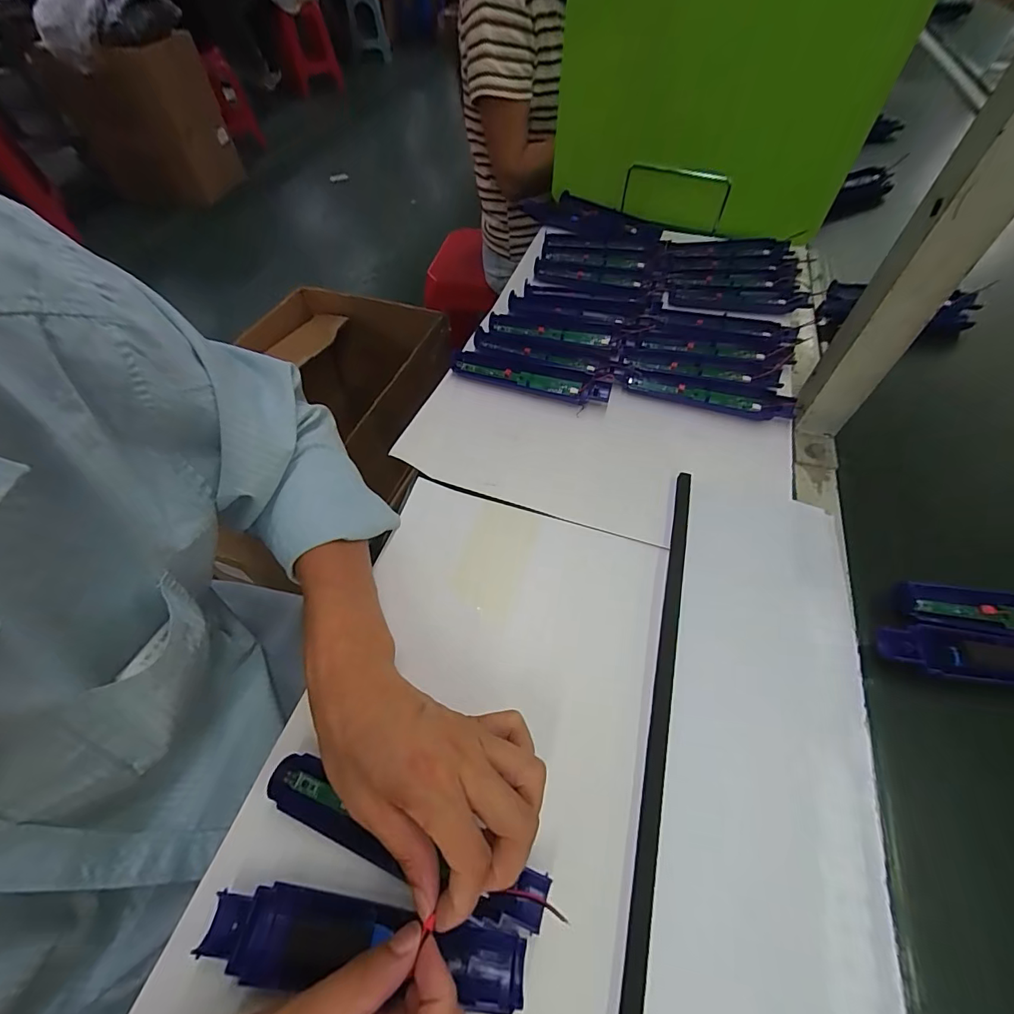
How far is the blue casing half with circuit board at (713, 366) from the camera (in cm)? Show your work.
Opposite edges: (621, 362), (781, 375)
True span ~ 17.9 cm
Apparent span = sqrt((781 - 621)**2 + (375 - 362)**2) = 161 px
Focal length ~ 460 px
Distance = focal length * true span / apparent span = 460 * 17.9 / 161 = 51.1 cm
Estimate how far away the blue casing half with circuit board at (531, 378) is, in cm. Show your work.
Opposite edges: (453, 359), (608, 396)
True span ~ 17.2 cm
Apparent span = sqrt((608 - 453)**2 + (396 - 359)**2) = 159 px
Distance = focal length * true span / apparent span = 460 * 17.2 / 159 = 49.8 cm
